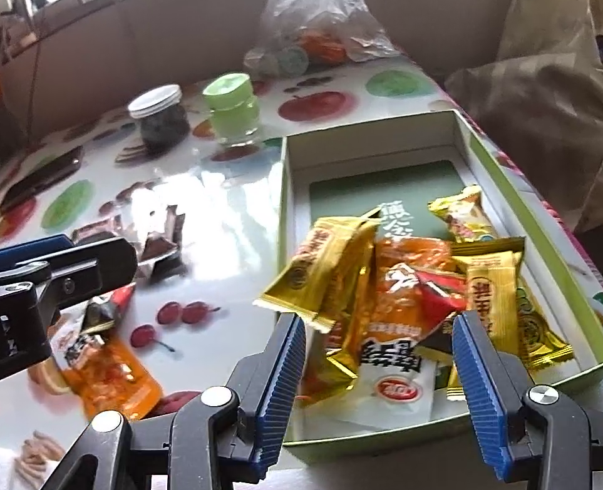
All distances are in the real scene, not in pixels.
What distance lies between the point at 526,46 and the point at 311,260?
643mm

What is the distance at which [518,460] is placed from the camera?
2.31 inches

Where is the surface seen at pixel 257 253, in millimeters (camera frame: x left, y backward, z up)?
(32, -275, -6)

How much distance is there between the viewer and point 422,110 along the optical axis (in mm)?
375

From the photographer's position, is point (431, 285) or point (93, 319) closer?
point (431, 285)

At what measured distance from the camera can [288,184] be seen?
0.934 ft

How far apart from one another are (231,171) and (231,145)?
0.056 m

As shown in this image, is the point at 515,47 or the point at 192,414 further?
the point at 515,47

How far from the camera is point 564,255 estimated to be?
0.672 ft

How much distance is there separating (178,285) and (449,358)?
0.189 meters

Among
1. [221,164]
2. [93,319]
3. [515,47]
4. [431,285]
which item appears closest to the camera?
[431,285]

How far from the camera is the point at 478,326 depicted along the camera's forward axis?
10.1cm

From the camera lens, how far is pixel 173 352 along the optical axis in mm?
228

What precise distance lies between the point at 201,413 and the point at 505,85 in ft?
2.117

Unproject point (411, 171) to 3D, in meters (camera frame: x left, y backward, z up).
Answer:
(-0.088, -0.297, 0.060)

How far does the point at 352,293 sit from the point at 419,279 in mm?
37

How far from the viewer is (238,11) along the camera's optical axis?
585 millimetres

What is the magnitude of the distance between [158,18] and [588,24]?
0.761m

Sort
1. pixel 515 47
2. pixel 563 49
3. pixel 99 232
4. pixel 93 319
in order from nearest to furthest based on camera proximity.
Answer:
pixel 93 319
pixel 99 232
pixel 563 49
pixel 515 47

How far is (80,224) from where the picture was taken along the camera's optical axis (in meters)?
0.367

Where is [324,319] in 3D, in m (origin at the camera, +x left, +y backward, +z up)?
(-0.010, -0.178, -0.035)

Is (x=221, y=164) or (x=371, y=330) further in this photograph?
(x=221, y=164)

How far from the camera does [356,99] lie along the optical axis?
429 mm
